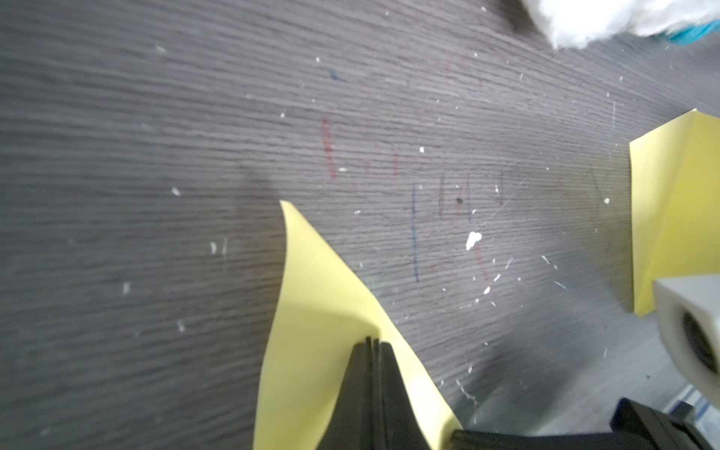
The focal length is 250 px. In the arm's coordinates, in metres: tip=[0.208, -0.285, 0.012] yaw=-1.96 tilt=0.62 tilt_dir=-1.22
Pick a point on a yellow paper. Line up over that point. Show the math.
Yellow paper: at (328, 313)
Where the gripper would land: (362, 358)
Offset right in the image ≈ -0.014 m
Offset up in the image ≈ 0.021 m
Image right, in the arm's axes = (cos(yaw), sin(yaw)) = (cos(-1.96), sin(-1.96)) = (-0.379, -0.925)
Image up, in the arm's axes = (-sin(yaw), cos(yaw)) = (0.925, -0.379)
Move = offset right · image right + offset up · image up = -0.014 · (-0.379, -0.925) + 0.021 · (0.925, -0.379) = (0.025, 0.005) m
New position = tip + move = (0.208, -0.285) + (0.025, 0.005) = (0.233, -0.280) m
Length of the move = √(0.025² + 0.005²) = 0.025 m
Lined up already (within 0.02 m)? 0.025 ≥ 0.02, so no
